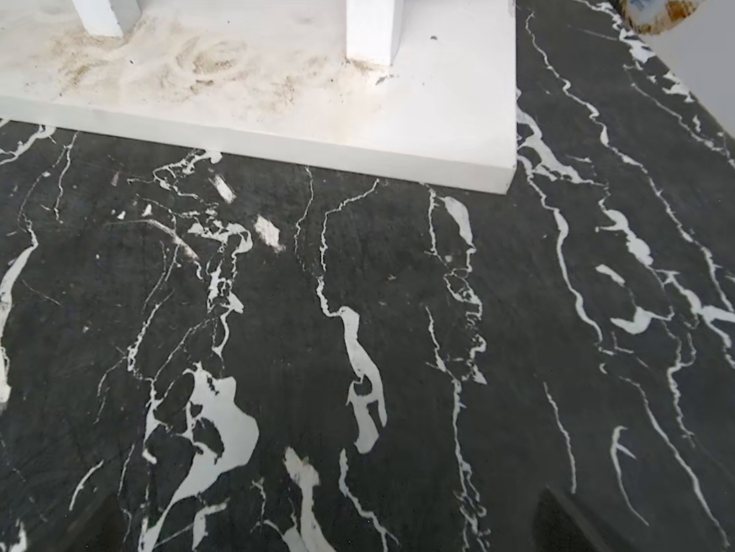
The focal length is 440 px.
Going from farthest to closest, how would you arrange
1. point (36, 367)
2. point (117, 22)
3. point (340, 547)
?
1. point (117, 22)
2. point (36, 367)
3. point (340, 547)

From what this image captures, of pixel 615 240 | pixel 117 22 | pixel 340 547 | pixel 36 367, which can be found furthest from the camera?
pixel 117 22

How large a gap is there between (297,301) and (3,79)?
0.692 feet

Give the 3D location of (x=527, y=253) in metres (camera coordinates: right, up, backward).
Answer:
(0.069, 0.009, -0.200)

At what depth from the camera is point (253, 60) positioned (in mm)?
241

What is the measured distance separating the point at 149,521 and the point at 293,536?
46 millimetres

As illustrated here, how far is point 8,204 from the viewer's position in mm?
200

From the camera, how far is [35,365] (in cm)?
16.1

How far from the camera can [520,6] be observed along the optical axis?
0.31m

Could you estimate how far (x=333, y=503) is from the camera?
14.5cm

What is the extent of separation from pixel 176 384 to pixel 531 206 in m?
0.17

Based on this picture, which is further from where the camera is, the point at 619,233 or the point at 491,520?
the point at 619,233

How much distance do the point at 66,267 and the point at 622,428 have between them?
228mm

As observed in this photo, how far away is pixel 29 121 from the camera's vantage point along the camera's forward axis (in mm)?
230

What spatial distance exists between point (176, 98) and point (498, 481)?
0.22m

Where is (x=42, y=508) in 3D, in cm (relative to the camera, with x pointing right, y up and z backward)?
(-10.7, -7.1, -13.8)

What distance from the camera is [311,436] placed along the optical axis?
0.15 m

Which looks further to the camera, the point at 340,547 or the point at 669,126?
the point at 669,126

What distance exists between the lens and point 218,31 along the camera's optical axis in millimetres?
255

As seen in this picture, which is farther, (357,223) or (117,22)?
(117,22)

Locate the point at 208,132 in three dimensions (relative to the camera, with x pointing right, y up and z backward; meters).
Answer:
(-0.083, 0.069, -0.218)

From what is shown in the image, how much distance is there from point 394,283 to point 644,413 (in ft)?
0.32

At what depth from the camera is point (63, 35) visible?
0.25 meters
